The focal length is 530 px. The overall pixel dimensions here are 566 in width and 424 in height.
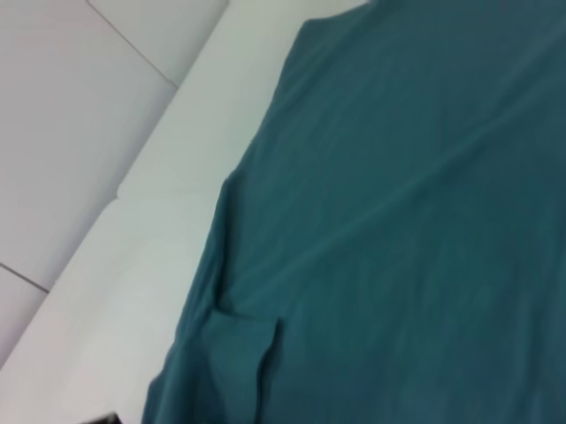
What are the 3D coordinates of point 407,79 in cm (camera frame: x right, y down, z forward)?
(10.7, -12.0, 48.4)

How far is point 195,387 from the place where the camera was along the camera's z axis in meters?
0.418

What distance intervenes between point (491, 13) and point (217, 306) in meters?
0.344

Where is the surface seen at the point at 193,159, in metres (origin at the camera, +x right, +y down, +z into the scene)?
(-0.122, -0.069, 0.688)

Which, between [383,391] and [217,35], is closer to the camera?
[383,391]

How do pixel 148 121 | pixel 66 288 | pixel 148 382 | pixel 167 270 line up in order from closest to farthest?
pixel 148 382
pixel 167 270
pixel 66 288
pixel 148 121

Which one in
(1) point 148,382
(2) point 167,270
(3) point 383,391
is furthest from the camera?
(2) point 167,270

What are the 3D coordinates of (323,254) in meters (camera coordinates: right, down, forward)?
(0.028, 0.033, 0.421)

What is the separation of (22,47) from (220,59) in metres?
0.274

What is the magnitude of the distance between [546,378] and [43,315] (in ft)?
2.061

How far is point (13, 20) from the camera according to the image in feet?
2.359

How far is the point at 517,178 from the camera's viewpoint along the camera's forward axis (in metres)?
0.347

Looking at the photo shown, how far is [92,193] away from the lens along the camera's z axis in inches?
31.53

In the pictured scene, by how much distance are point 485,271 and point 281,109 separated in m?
0.335

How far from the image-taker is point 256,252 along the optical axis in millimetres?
480

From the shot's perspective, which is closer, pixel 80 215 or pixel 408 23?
pixel 408 23

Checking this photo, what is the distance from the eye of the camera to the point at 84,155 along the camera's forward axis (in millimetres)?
792

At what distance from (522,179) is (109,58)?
0.667 meters

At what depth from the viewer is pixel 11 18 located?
0.717 m

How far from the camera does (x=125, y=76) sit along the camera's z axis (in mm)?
835

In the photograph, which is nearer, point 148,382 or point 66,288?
point 148,382

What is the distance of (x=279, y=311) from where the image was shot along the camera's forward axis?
0.416 metres

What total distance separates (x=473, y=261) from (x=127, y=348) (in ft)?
1.160
